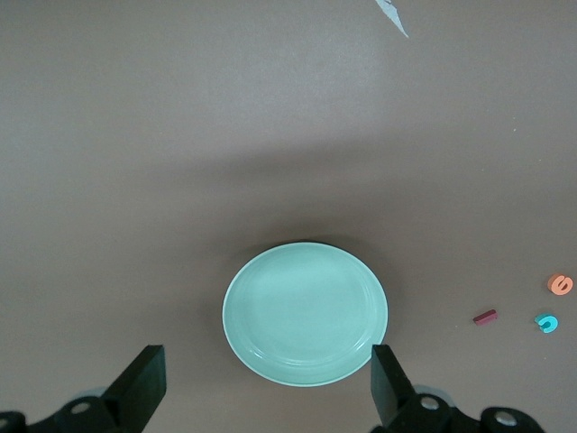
If we only count the gripper's forward direction, how far is the green plate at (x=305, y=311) from the fingertips? The green plate is 10.5 in ahead.
Can you see if the green plate is left of the fingertips? (yes/no) No.
